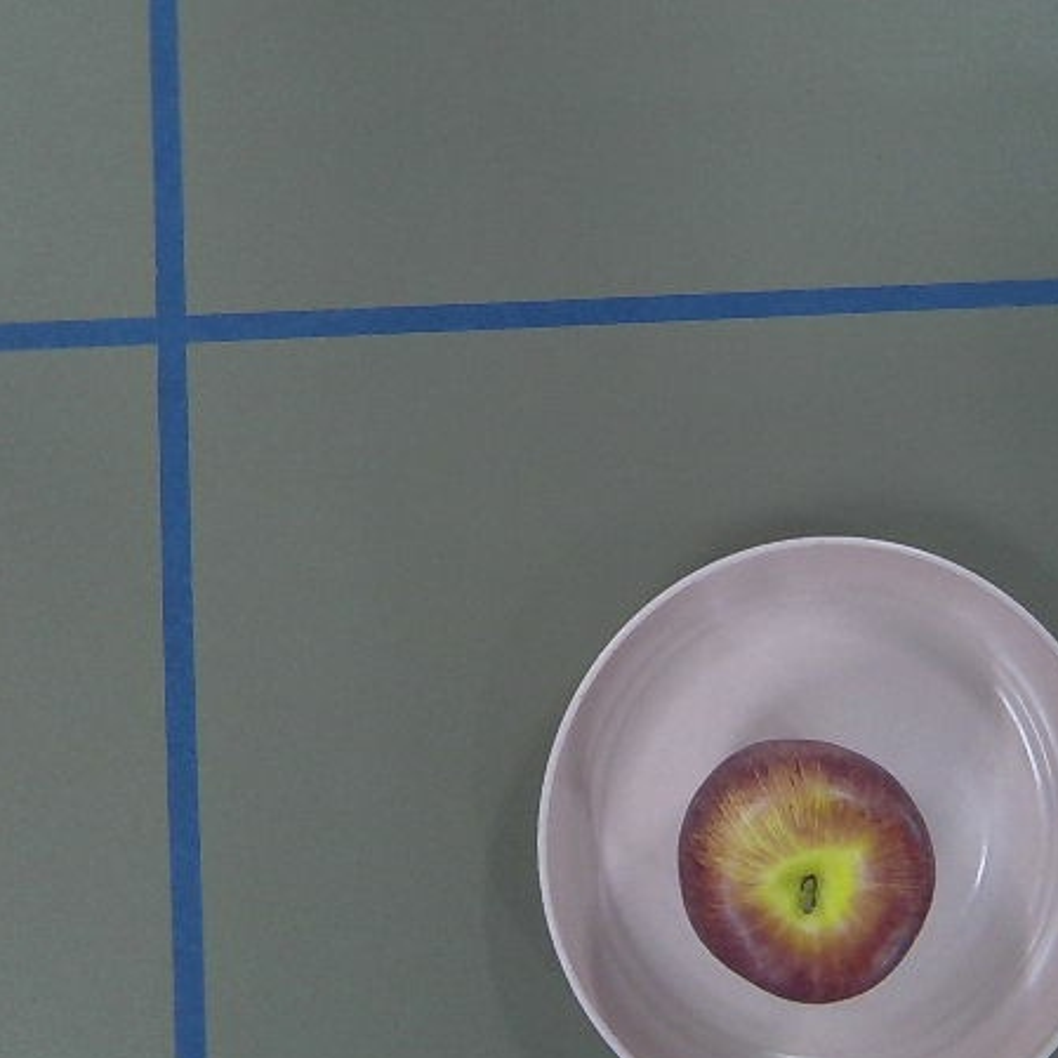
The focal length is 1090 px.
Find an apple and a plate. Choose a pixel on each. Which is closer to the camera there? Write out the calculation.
Apple: at (804, 849), depth ≈ 32.2 cm
Plate: at (877, 649), depth ≈ 39.6 cm
Comparison: 32.2 < 39.6
Answer: apple
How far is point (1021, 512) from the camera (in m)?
0.411
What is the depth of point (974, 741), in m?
0.395
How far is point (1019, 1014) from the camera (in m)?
0.380
